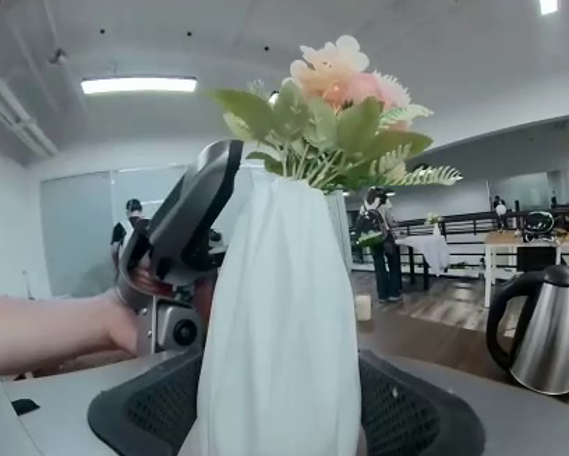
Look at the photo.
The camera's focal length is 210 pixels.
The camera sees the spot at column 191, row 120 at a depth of 10 feet.
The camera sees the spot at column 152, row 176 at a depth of 9 feet.
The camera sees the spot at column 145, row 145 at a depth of 9 feet.
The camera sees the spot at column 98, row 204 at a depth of 7 feet.
